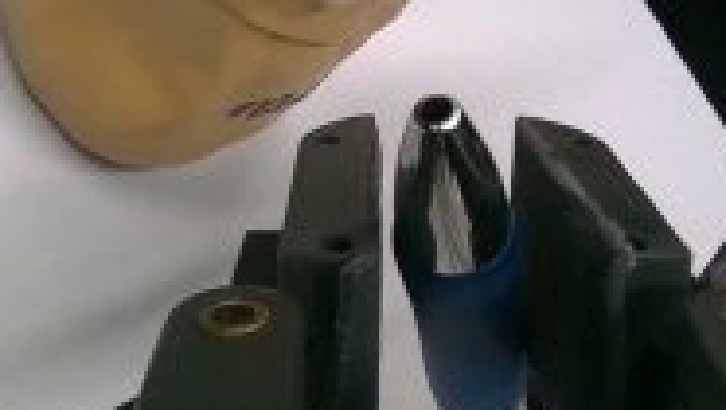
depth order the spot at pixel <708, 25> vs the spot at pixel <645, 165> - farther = spot at pixel <708, 25>
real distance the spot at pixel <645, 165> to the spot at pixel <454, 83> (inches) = 5
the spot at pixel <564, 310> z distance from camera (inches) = 4
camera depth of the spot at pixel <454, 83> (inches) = 12
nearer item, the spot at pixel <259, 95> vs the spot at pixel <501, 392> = spot at pixel <501, 392>
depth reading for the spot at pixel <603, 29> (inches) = 17
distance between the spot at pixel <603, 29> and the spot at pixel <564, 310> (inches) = 14
